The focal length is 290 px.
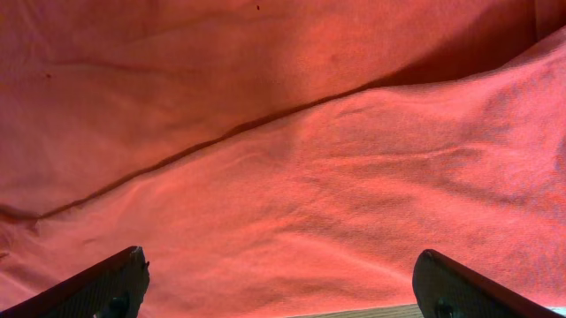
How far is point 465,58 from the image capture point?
152 millimetres

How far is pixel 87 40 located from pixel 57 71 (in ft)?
0.129

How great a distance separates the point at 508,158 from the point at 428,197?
0.046 meters

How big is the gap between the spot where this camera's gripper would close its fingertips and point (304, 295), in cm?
12.8

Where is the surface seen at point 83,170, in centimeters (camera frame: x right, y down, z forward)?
(-16.2, 1.0, 23.4)

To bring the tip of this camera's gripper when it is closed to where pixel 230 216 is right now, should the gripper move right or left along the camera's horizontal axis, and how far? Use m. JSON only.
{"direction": "left", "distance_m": 0.036}

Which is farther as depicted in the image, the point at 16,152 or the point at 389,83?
the point at 16,152

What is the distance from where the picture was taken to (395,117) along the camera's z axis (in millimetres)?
166

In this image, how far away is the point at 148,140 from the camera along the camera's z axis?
212 millimetres

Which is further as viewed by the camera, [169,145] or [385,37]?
[169,145]

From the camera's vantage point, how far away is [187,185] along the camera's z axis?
0.693 feet

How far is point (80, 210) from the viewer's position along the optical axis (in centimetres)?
24.4

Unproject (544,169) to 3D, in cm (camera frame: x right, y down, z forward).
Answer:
(14.2, 0.6, 15.3)

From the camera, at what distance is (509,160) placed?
0.155 metres

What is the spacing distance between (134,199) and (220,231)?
7.6cm

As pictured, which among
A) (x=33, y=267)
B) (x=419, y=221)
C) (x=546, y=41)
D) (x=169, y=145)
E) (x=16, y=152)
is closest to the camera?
(x=546, y=41)

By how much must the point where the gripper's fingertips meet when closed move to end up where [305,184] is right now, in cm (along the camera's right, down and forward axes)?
(1.7, -1.8, 9.3)

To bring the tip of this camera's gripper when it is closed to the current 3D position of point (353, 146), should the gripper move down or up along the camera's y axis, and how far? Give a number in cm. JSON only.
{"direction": "up", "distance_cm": 4.2}

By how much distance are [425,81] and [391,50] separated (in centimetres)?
2.6

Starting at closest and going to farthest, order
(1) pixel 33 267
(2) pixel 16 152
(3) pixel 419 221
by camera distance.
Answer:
(3) pixel 419 221 → (2) pixel 16 152 → (1) pixel 33 267

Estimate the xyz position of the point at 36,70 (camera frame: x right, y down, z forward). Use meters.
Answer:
(-0.192, -0.069, 0.224)

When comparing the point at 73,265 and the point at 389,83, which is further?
the point at 73,265

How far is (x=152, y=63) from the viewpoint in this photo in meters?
0.198

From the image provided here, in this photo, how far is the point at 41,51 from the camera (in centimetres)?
22.0

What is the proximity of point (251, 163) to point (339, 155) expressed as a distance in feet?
0.192

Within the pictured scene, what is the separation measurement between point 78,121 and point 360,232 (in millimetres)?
228

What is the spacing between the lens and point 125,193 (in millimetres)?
227
